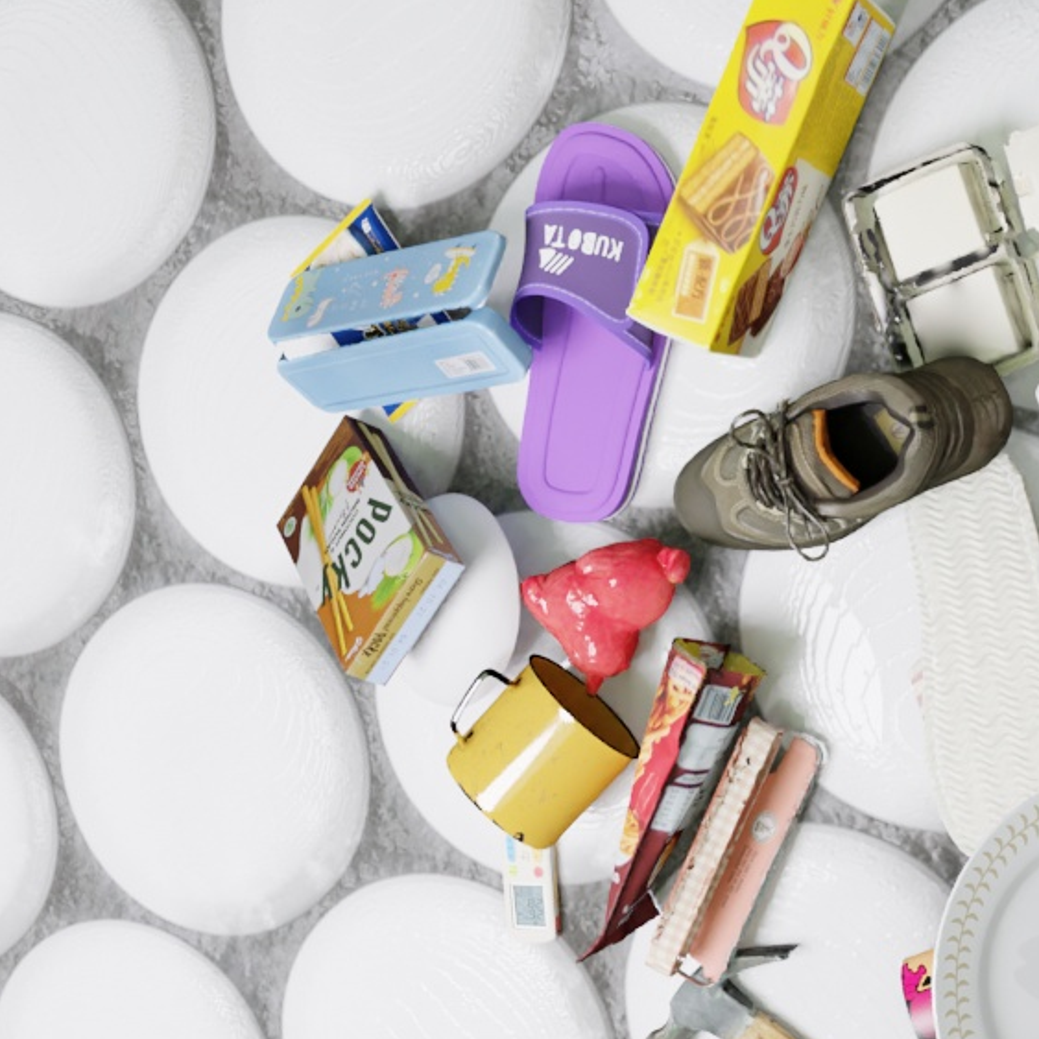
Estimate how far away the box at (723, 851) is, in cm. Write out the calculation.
Opposite edges: (789, 732), (676, 974)
Physical size across the line of sight ~ 17.8 cm
Apparent size = sqrt((789 - 676)**2 + (974 - 732)**2) = 267 px
Focal length ~ 1690 px
Depth = focal length * physical size / apparent size = 1690 * 17.8 / 267 = 112.7 cm
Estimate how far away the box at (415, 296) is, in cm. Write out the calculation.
Opposite edges: (277, 368), (507, 321)
Physical size across the line of sight ~ 15.9 cm
Apparent size = sqrt((507 - 277)**2 + (368 - 321)**2) = 235 px
Depth = focal length * physical size / apparent size = 1690 * 15.9 / 235 = 114.3 cm
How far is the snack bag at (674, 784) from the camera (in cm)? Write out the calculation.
Opposite edges: (715, 646), (596, 954)
Physical size across the line of sight ~ 21.7 cm
Apparent size = sqrt((715 - 596)**2 + (954 - 646)**2) = 330 px
Depth = focal length * physical size / apparent size = 1690 * 21.7 / 330 = 111.1 cm
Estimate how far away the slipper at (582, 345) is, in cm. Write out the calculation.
Opposite edges: (597, 121), (580, 521)
Physical size across the line of sight ~ 26.5 cm
Apparent size = sqrt((597 - 580)**2 + (521 - 121)**2) = 400 px
Depth = focal length * physical size / apparent size = 1690 * 26.5 / 400 = 112.0 cm
